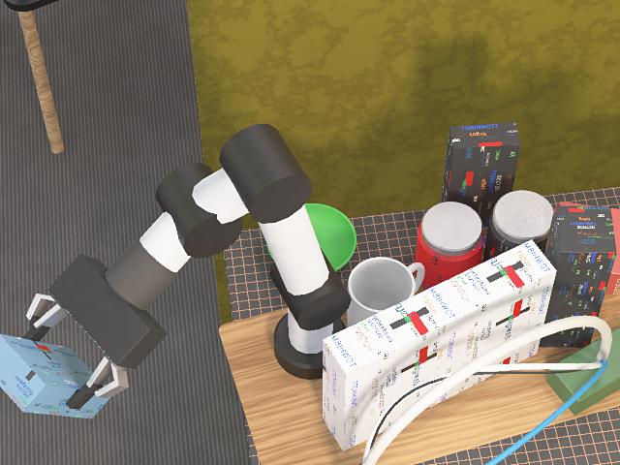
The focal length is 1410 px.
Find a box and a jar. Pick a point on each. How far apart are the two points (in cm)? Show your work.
Box: at (44, 378), depth: about 155.5 cm
Jar: at (449, 242), depth: about 183.9 cm
Gap across the image: about 49.6 cm
Depth gap = 183.9 - 155.5 = 28.4 cm
Distance = sqrt(gap across the image^2 + depth gap^2) = sqrt(49.6^2 + 28.4^2) = 57.2 cm
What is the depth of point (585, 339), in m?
1.857
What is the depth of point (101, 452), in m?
2.658
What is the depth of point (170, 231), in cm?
158.6
